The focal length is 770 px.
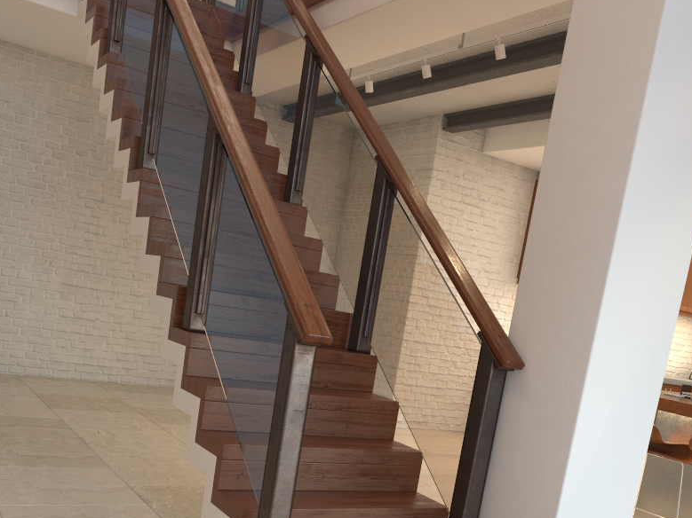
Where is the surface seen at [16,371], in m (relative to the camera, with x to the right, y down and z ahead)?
(-3.08, 1.04, 7.26)

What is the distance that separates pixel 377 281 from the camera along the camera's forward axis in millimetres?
3950

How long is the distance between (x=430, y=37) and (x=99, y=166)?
374cm

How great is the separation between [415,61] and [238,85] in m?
1.23

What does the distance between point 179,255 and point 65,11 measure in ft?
10.0

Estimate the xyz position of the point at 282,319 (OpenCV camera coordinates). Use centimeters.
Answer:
(-23, 22, 280)

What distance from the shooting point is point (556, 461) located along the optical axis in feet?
9.22

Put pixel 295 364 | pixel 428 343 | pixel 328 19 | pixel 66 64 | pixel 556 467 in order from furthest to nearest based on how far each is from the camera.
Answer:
pixel 66 64 → pixel 328 19 → pixel 428 343 → pixel 556 467 → pixel 295 364

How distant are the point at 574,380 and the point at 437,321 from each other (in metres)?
0.81

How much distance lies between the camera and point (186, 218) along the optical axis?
12.5 feet

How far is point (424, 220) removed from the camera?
3643 mm

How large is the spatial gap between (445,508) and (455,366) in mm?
625

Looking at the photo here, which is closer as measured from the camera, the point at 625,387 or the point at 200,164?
the point at 625,387

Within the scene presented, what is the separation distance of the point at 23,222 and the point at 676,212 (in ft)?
19.7

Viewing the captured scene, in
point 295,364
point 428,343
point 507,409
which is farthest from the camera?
point 428,343

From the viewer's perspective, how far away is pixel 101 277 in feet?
25.1

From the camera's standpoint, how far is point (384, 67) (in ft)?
20.0

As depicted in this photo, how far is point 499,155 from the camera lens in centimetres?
798

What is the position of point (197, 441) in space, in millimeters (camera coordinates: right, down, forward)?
(-628, 758, 3198)

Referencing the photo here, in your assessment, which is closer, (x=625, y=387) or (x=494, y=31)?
(x=625, y=387)

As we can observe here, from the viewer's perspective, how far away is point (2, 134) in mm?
7226

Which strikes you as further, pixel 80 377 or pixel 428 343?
pixel 80 377

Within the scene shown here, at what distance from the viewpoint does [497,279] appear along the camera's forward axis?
26.9 feet
